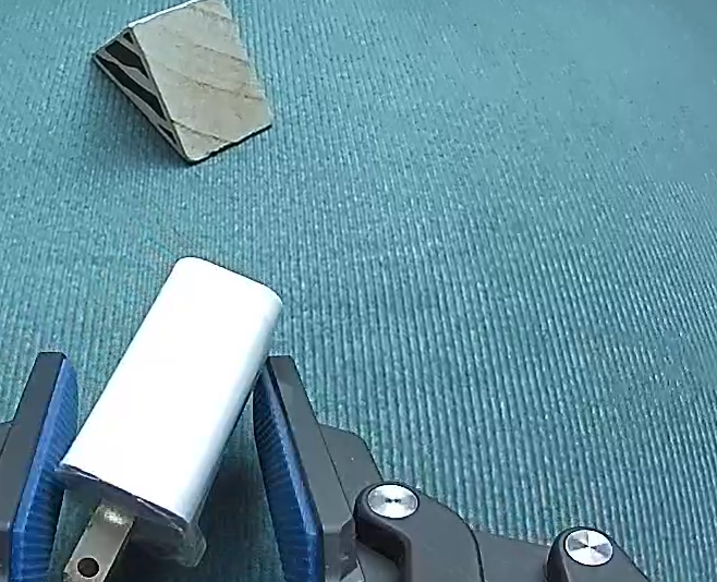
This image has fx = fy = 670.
* **the spot at x=645, y=506/the spot at x=43, y=32 closer to camera:** the spot at x=645, y=506
* **more remote of the spot at x=31, y=499 and the spot at x=432, y=426:** the spot at x=432, y=426
* **camera distance the spot at x=460, y=145 minus the spot at x=220, y=185:** 2.6cm
* **true distance the spot at x=335, y=379 to the spot at x=460, y=145:** 8.7cm
